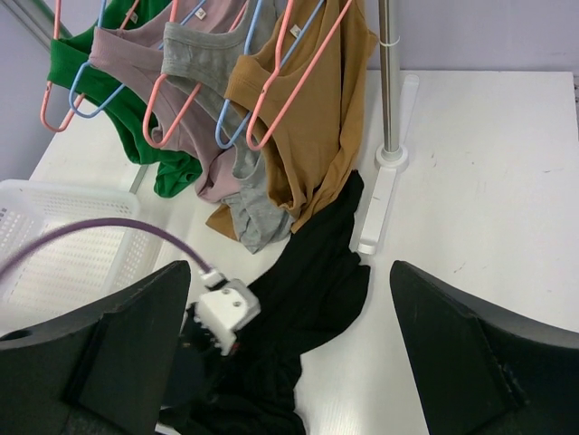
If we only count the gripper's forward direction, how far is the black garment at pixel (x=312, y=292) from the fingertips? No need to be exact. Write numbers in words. Eighteen centimetres
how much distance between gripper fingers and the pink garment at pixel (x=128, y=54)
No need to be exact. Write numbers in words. Thirty-seven centimetres
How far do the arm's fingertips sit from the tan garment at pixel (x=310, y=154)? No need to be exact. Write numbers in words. Thirty-six centimetres
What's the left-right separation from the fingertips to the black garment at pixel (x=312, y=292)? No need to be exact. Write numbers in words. Right by three centimetres
